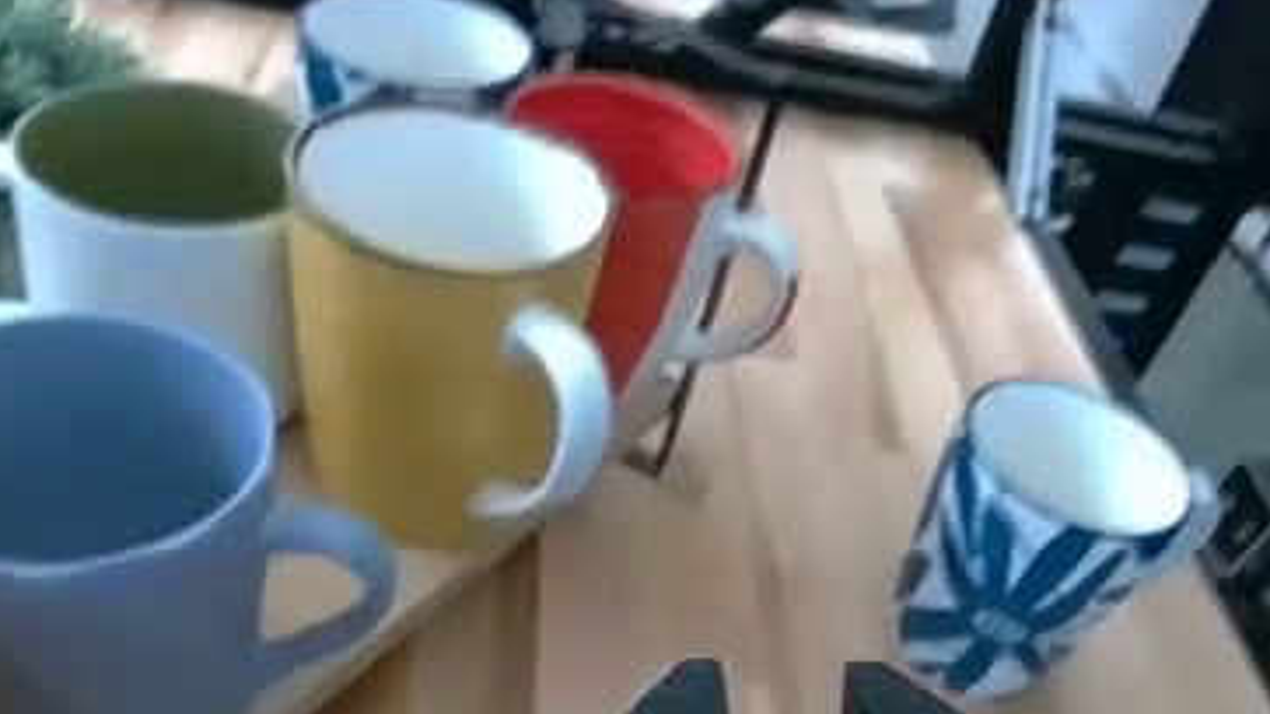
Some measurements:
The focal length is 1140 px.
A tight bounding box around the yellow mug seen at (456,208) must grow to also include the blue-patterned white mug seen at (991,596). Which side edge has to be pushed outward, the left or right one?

right

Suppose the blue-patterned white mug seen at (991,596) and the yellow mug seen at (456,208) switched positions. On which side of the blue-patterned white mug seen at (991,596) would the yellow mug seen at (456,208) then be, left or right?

right

